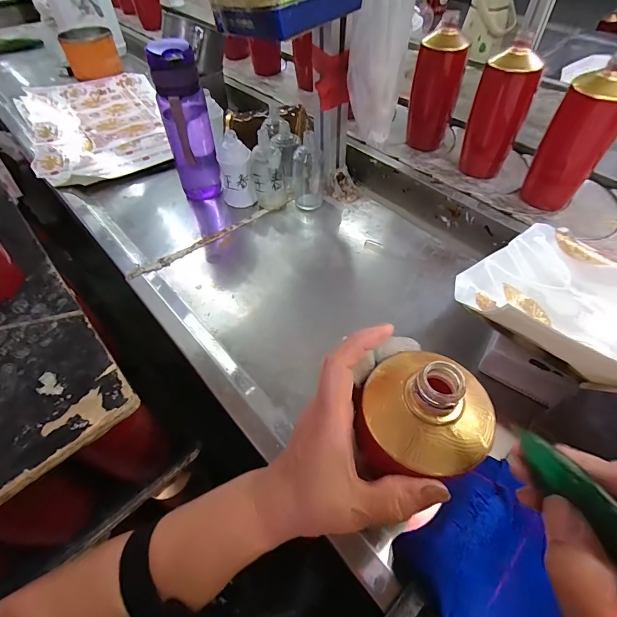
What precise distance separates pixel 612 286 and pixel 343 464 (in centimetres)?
42.7

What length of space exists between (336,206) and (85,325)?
0.434m

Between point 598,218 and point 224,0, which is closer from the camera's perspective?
point 224,0

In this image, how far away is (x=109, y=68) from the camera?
989 millimetres

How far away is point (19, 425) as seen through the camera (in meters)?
0.318

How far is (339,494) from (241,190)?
0.525m

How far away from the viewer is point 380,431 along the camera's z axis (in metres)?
0.212

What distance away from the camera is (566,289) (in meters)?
0.433

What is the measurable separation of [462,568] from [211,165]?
0.621 m

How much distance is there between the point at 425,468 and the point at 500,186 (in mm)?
577

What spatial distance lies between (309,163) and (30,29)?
1505 mm

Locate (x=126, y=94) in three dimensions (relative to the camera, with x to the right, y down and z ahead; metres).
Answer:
(-0.453, -0.531, 0.890)

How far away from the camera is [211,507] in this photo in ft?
0.815

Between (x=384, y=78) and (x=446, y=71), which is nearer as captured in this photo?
(x=384, y=78)

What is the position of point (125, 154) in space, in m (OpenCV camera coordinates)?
(-0.366, -0.306, 0.714)

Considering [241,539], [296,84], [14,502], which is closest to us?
[241,539]

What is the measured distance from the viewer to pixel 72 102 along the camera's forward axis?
2.851ft

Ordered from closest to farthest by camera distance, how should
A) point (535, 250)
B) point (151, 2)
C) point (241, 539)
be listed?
point (241, 539), point (535, 250), point (151, 2)

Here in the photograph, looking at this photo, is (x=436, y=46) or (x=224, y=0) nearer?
(x=224, y=0)

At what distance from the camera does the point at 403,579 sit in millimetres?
297

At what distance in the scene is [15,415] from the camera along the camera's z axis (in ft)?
1.066

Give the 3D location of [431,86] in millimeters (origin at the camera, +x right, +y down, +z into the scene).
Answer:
(207, -375, 605)

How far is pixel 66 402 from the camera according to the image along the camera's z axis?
332 mm
